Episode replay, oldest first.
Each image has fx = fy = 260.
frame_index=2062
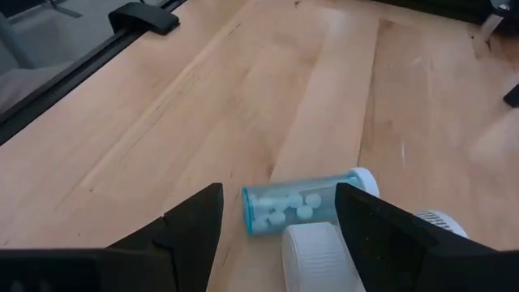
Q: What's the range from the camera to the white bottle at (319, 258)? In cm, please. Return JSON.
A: {"value_cm": 9.6}
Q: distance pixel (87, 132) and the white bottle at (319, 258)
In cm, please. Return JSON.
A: {"value_cm": 13.9}
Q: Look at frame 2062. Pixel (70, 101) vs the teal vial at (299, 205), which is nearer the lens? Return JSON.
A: {"value": "teal vial at (299, 205)"}
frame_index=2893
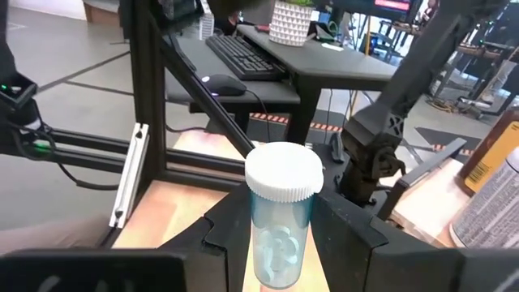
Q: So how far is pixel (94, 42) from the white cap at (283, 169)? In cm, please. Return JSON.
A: {"value_cm": 469.2}
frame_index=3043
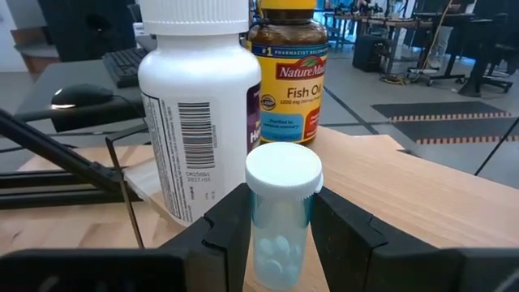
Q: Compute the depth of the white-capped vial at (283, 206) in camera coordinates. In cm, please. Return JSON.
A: {"value_cm": 9.0}
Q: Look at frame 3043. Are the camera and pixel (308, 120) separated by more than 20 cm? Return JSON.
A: {"value": true}
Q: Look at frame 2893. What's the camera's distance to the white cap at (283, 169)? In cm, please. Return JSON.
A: {"value_cm": 8.9}
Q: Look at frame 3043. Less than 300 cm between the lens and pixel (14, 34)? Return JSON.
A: {"value": false}
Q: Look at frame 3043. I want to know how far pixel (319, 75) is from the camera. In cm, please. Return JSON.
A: {"value_cm": 22.7}
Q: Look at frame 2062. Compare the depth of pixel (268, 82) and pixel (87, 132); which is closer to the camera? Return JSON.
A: {"value": "pixel (87, 132)"}
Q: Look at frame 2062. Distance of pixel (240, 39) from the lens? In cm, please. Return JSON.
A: {"value_cm": 21.2}
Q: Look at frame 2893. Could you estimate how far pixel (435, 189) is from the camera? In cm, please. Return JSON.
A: {"value_cm": 30.5}
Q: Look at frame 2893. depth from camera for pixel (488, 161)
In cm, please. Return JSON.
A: {"value_cm": 29.8}
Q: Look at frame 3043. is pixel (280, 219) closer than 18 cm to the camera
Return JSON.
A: {"value": true}
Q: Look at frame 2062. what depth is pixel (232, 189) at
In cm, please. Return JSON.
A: {"value_cm": 13.3}
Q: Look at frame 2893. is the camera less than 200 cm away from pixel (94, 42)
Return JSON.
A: {"value": false}
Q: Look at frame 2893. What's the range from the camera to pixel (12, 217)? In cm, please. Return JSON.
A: {"value_cm": 130.3}
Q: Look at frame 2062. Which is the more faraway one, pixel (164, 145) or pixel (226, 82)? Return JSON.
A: {"value": "pixel (226, 82)"}
